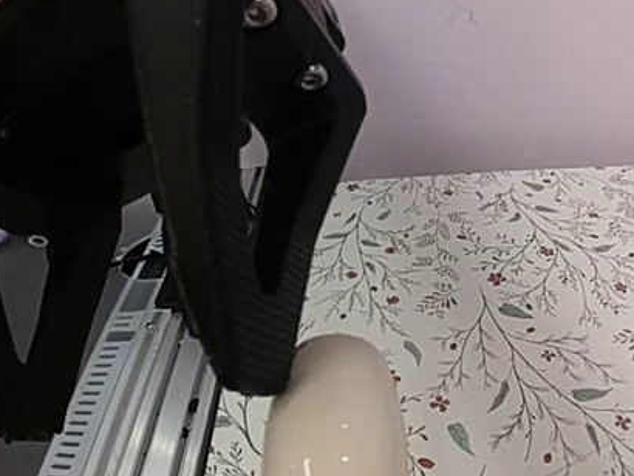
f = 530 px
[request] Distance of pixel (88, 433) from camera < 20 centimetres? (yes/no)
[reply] No
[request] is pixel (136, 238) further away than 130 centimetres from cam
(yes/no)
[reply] No
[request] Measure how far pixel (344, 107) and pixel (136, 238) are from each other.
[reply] 56.0 centimetres
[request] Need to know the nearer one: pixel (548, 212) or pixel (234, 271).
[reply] Pixel (234, 271)
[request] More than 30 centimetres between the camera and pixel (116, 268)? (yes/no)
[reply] Yes
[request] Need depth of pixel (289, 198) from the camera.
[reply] 10.3 centimetres
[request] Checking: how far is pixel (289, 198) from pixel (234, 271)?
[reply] 3.3 centimetres
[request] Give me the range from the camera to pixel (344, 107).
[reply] 11.4 centimetres
